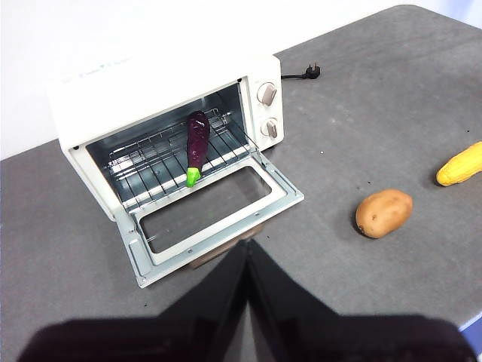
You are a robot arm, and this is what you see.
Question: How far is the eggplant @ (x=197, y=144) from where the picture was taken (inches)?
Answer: Close to 22.9 in.

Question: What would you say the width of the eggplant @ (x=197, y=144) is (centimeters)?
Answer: 3.6 cm or so.

